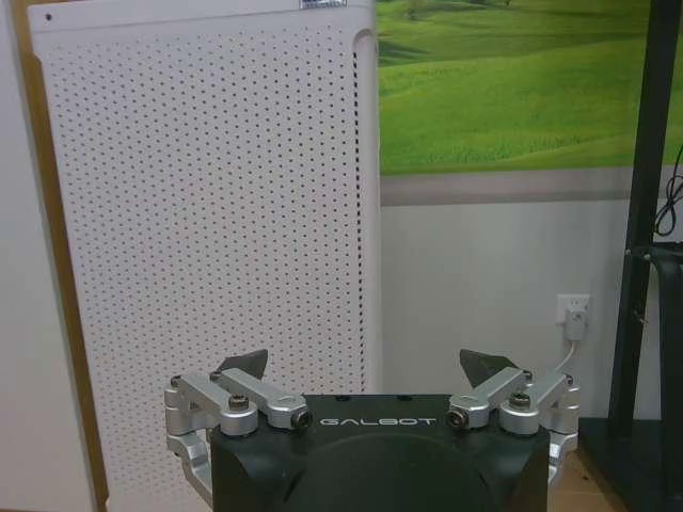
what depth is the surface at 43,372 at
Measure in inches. 33 in
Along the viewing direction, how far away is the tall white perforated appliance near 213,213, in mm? 694 mm
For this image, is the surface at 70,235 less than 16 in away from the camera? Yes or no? no
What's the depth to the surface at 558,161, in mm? 1092 mm
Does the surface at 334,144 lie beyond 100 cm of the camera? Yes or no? no
